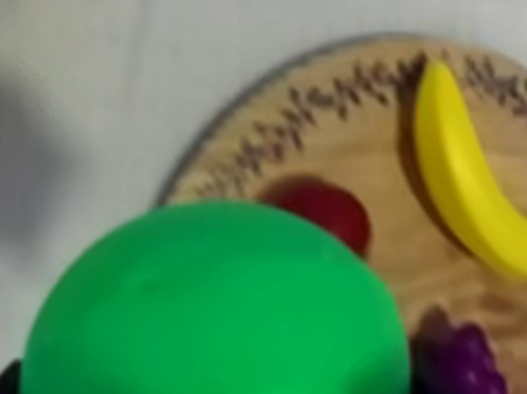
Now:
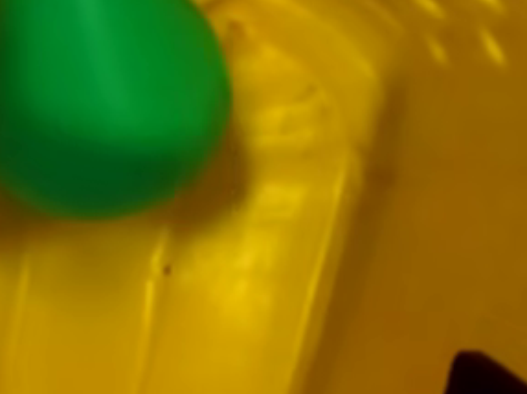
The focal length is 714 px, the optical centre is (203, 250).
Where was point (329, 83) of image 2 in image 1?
out of view
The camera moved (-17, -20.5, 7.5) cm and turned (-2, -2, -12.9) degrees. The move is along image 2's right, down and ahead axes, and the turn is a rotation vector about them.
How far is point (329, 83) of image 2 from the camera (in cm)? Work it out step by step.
In image 1: out of view, so can't triangulate
Estimated depth: about 21.0 cm
